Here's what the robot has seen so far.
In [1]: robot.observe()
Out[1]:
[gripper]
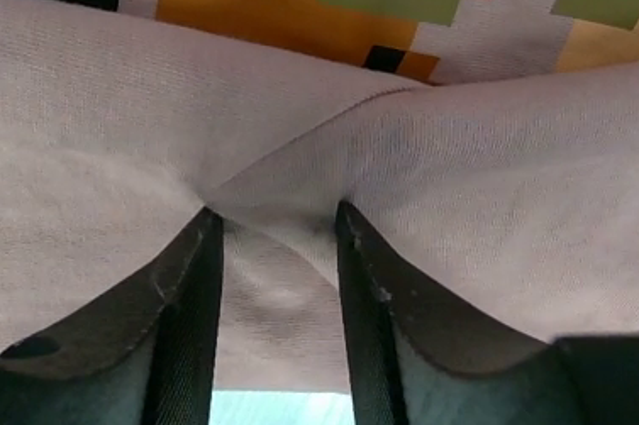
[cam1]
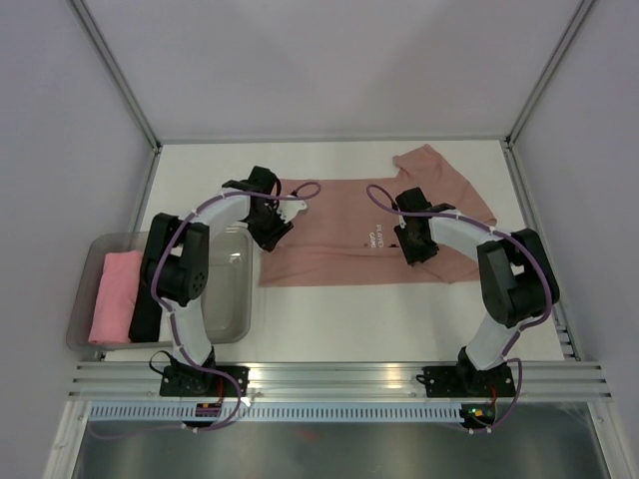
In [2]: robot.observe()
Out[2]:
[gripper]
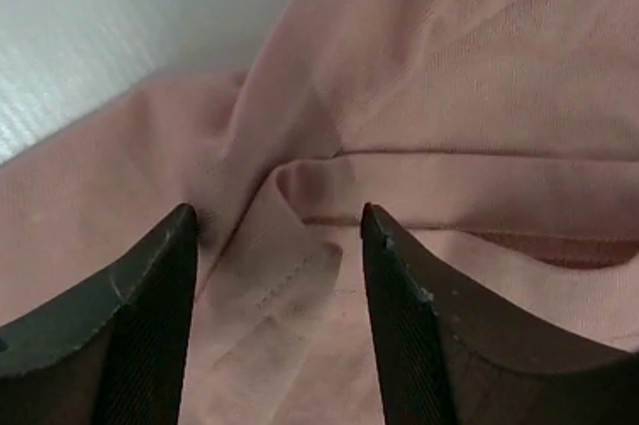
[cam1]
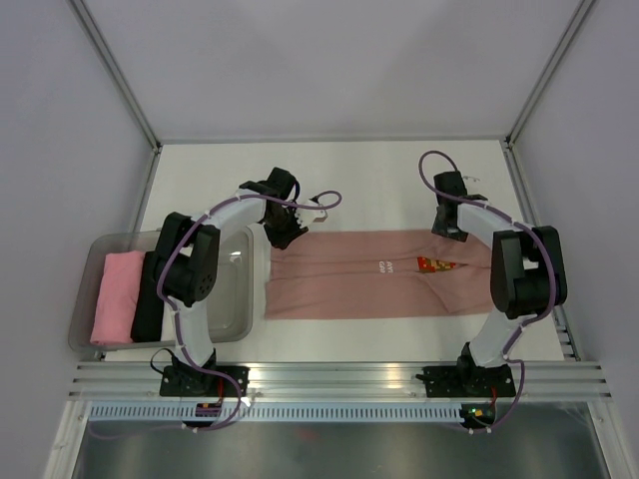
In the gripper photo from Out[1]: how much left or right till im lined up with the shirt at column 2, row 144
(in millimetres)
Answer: left: 52
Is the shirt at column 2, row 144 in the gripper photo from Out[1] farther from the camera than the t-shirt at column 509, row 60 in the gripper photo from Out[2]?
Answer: no
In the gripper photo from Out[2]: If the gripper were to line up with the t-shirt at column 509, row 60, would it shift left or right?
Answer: right
